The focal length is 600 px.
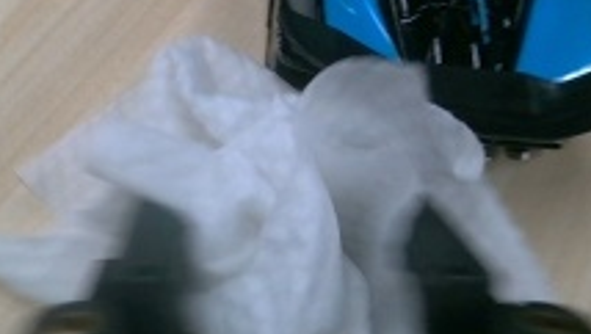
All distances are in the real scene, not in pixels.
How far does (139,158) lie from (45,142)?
3.9 cm

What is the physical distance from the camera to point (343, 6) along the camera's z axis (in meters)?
0.110

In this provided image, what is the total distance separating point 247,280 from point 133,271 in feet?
0.060

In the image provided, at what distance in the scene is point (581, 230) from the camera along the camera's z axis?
5.10 inches

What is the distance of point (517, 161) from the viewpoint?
5.31 inches

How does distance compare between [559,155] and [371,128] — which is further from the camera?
[559,155]

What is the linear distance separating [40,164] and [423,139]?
74mm

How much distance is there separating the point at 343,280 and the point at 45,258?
0.152 feet

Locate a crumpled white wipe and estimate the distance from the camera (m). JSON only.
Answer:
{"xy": [258, 219], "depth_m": 0.089}

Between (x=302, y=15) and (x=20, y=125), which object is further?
(x=20, y=125)

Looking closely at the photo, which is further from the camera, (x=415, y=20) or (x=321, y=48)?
(x=415, y=20)

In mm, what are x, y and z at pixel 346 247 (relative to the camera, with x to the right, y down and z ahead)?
(7, 12, 92)

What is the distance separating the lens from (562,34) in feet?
0.378

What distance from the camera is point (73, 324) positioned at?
0.218 feet

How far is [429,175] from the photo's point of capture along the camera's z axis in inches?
3.61

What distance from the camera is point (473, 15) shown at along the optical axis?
0.379 ft

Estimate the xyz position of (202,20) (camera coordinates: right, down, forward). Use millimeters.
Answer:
(-22, -34, 140)

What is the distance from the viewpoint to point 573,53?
11.2 cm
